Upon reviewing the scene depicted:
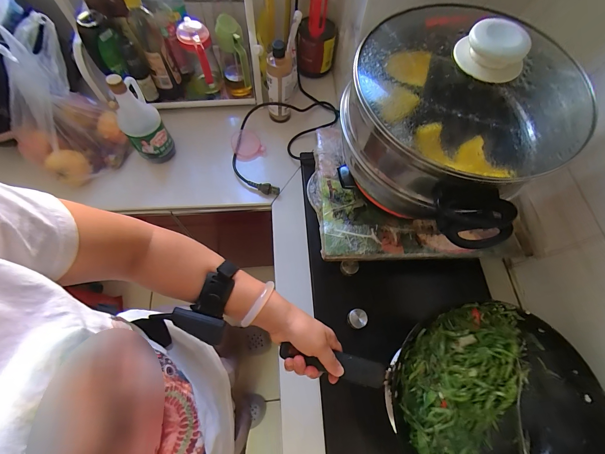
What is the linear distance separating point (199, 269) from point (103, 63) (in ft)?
2.067

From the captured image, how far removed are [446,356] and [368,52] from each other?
1.567 ft

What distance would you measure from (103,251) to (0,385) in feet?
0.515

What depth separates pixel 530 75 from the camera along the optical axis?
0.348 m

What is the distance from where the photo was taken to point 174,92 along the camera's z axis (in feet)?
2.468

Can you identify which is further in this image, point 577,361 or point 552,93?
point 577,361

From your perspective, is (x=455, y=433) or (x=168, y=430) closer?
(x=168, y=430)

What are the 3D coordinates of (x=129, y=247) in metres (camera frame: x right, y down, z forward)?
(-0.193, 0.023, 0.309)

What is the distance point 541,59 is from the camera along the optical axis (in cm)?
37.0

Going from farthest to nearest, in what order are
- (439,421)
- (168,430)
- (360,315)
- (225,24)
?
1. (225,24)
2. (360,315)
3. (439,421)
4. (168,430)

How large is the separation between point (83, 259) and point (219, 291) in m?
0.148

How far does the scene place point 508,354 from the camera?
1.324ft

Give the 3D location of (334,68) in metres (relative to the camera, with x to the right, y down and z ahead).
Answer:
(0.103, -0.515, 0.900)

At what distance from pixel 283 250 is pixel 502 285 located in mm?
566

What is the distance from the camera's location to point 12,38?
1.658ft

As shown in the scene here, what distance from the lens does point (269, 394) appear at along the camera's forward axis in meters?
1.159

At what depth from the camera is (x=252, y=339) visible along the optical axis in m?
1.200

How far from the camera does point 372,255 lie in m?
0.555

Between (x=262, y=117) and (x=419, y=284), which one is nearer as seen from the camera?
(x=419, y=284)

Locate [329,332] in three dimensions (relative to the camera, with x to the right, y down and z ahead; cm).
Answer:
(3.8, 15.0, 39.3)

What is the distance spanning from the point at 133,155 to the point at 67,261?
541 mm

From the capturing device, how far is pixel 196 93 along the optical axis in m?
0.798

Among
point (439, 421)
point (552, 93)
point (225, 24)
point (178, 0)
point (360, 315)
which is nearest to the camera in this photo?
point (552, 93)
